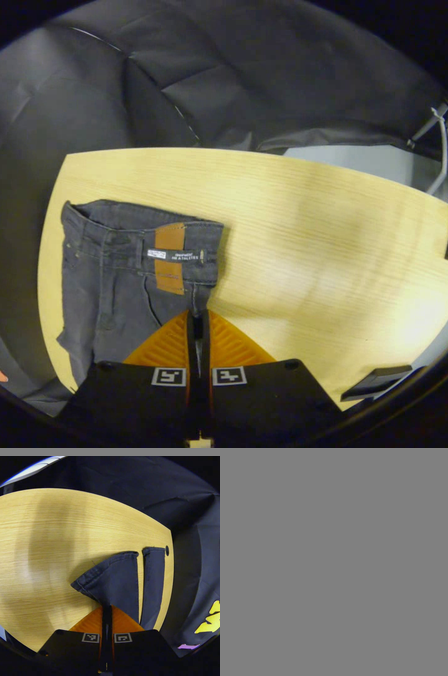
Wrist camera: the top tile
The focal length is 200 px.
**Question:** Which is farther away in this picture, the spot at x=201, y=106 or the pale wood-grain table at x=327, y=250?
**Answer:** the spot at x=201, y=106

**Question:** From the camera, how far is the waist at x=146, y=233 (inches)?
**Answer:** roughly 7.8 inches

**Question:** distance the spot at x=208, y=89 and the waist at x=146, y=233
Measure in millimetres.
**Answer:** roughly 617 millimetres

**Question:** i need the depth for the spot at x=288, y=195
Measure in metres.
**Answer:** roughly 0.167 metres

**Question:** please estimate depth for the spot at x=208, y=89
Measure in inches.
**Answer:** roughly 20.7 inches

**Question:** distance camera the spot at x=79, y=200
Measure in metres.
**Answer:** roughly 0.303 metres

